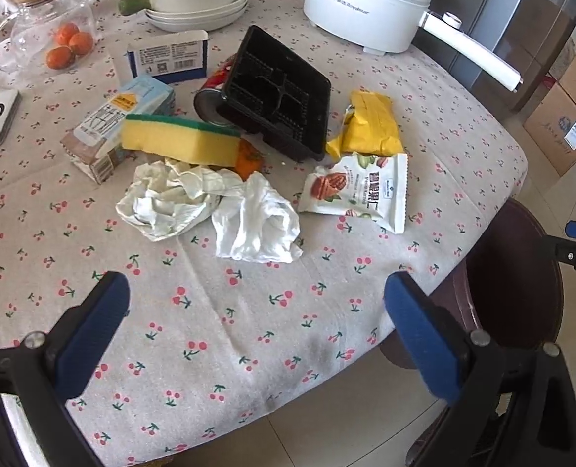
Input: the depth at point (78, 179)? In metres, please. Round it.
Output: The camera sees point (78, 179) at a depth of 0.24 metres.
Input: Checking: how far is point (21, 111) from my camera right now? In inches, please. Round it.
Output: Point (21, 111) lies at roughly 10 inches from the camera.
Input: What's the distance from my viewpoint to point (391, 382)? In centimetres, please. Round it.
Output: Relative to the camera, point (391, 382) sits at a depth of 52 centimetres.
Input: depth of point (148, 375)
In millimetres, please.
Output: Point (148, 375) sits 186 millimetres from the camera.
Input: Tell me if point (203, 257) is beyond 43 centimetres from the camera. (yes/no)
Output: No
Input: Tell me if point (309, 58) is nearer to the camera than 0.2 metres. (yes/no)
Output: No
